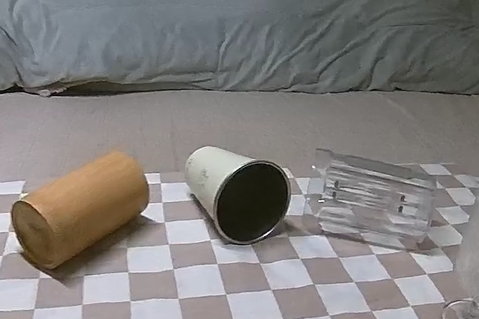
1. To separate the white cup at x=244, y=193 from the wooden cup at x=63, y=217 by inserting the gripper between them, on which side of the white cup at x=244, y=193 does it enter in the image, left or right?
left
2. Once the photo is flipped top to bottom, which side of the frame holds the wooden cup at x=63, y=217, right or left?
left
